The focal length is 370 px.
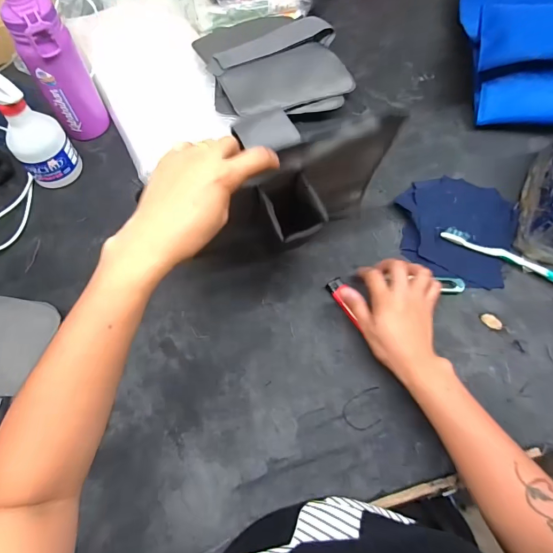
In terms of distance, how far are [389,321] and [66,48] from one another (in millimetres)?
571

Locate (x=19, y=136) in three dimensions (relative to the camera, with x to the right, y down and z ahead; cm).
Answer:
(-35.9, -19.4, 47.4)

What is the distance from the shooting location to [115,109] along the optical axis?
2.008 ft

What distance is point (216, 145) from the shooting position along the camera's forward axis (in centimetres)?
29.5

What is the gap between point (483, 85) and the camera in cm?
61.5

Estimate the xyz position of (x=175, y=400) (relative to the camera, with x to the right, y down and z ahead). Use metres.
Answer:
(-0.122, 0.146, 0.453)

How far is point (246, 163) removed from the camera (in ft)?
0.92

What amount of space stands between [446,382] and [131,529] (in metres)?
0.35

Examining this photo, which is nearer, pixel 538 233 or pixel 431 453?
pixel 431 453

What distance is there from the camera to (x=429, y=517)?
1.332 feet

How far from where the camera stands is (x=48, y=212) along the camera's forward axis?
1.809ft

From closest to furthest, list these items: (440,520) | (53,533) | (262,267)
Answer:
1. (53,533)
2. (440,520)
3. (262,267)

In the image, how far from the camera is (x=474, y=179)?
601 mm

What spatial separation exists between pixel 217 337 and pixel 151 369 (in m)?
0.09

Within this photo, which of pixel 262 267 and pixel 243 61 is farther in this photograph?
pixel 243 61

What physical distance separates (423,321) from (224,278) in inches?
9.69

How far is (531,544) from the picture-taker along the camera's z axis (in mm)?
342

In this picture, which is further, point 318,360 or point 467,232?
point 467,232

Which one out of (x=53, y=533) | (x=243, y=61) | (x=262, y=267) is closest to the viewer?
(x=53, y=533)

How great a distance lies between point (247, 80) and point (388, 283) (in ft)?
1.34

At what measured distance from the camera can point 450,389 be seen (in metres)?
0.41

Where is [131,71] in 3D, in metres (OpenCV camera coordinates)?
(-0.272, -0.384, 0.644)

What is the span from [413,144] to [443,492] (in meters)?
0.48
